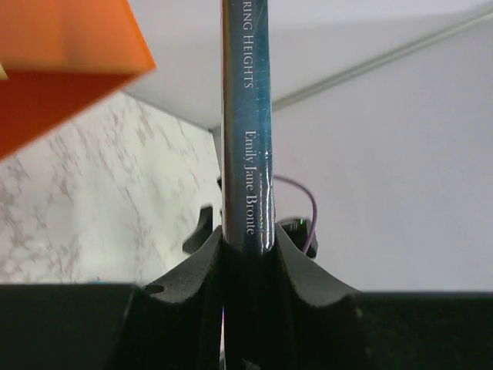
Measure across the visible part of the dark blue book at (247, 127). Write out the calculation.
True span: about 1.8 cm
Endpoints: (222, 127), (270, 127)
Apparent span = 270 - 222 = 48 px
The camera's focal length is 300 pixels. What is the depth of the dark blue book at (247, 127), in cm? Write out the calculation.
Distance from the camera = focal length * true span / apparent span = 300 * 1.8 / 48 = 11.2 cm
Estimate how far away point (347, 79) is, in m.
0.961
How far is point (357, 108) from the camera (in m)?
0.945
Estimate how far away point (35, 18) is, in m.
0.206
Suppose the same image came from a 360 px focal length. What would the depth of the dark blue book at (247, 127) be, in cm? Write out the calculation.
Distance from the camera = focal length * true span / apparent span = 360 * 1.8 / 48 = 13.5 cm
